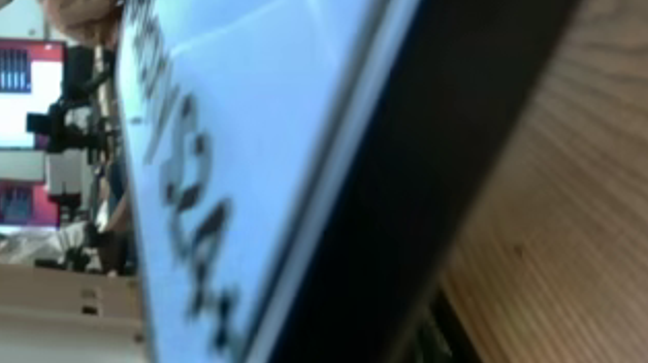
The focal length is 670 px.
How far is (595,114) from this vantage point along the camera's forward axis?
0.327m

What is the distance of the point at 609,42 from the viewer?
1.054ft

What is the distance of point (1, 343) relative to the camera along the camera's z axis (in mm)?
278

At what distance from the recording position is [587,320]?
0.328 metres

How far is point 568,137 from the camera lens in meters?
0.343

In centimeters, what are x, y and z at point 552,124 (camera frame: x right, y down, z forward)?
(11.4, -2.8, 35.4)

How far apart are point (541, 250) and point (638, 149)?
76 mm

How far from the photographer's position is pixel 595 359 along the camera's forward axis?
0.322 m

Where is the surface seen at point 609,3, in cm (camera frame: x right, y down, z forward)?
(12.9, -8.1, 32.2)

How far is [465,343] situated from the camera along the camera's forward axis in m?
0.407

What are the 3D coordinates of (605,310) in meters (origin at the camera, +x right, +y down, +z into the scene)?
(0.127, 0.059, 0.318)

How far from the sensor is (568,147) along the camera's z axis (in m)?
0.343

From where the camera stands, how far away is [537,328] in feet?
1.176

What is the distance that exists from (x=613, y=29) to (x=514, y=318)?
0.510 feet
